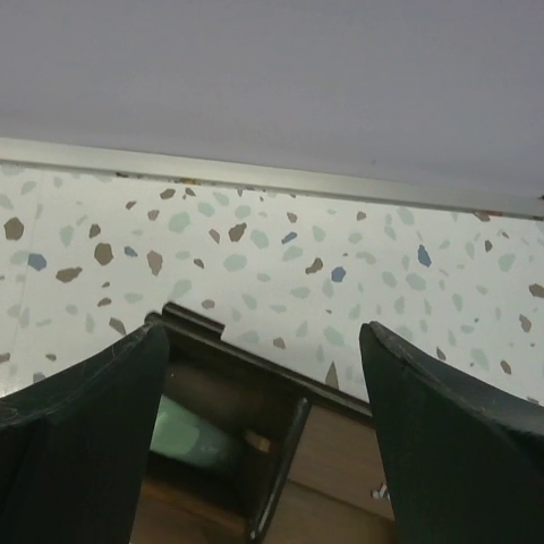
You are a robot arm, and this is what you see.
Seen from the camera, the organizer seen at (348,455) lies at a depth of 22 centimetres.
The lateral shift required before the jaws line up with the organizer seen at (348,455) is 4 centimetres right.
